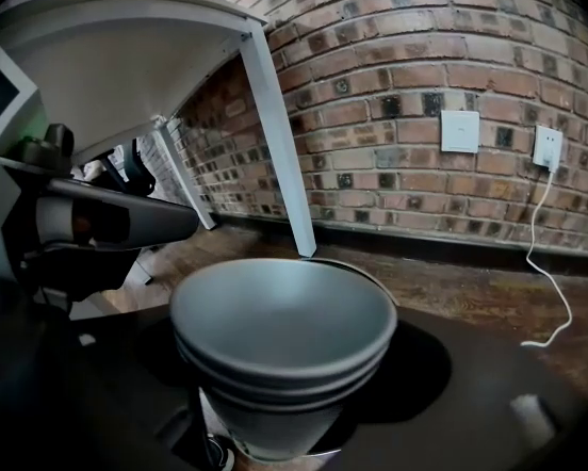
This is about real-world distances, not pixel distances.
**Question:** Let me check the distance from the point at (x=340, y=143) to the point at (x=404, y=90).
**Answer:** roughly 0.189 meters

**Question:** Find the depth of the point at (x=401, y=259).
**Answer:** roughly 0.446 meters

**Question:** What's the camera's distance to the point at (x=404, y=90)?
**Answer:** roughly 0.211 meters

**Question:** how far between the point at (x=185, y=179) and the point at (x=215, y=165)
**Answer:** roughly 0.229 meters

